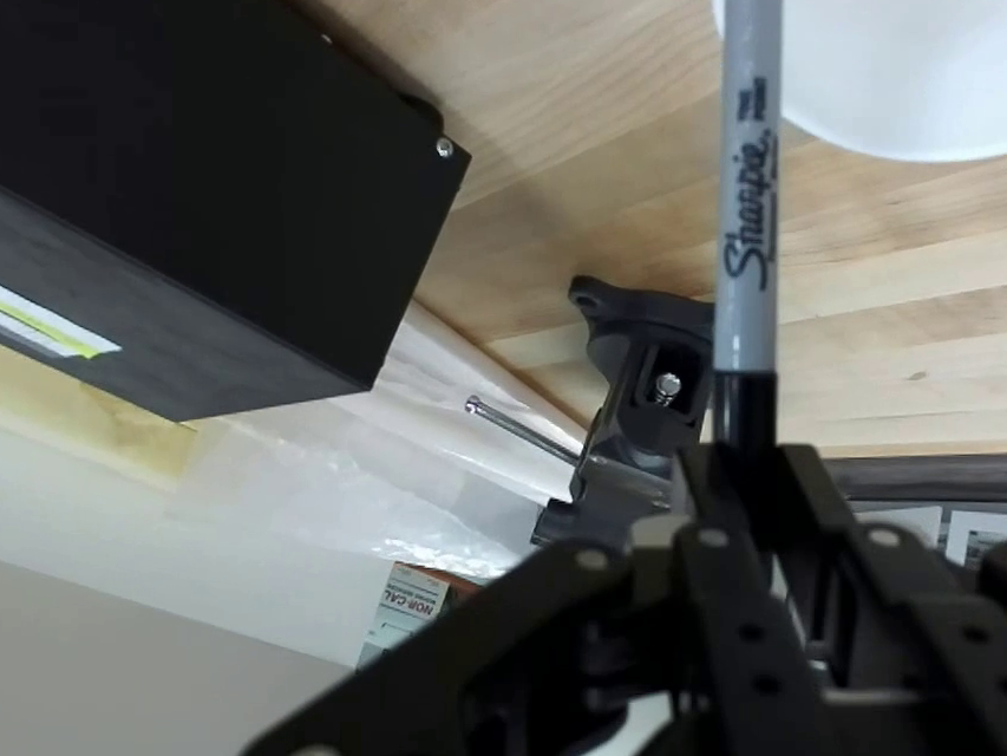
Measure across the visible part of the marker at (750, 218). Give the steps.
Actual span ~ 1.0 cm
Endpoints: (720, 218), (777, 219)
Span in the image = sqrt((777 - 720)**2 + (219 - 218)**2) = 57 px
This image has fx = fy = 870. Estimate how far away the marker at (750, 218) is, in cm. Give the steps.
Distance = focal length * actual span / span in the image = 870 * 1.0 / 57 = 15.3 cm
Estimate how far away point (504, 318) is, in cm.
63.5
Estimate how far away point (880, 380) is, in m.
0.55
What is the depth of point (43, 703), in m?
0.88
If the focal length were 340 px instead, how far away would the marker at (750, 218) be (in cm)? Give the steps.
Distance = focal length * actual span / span in the image = 340 * 1.0 / 57 = 6.0 cm
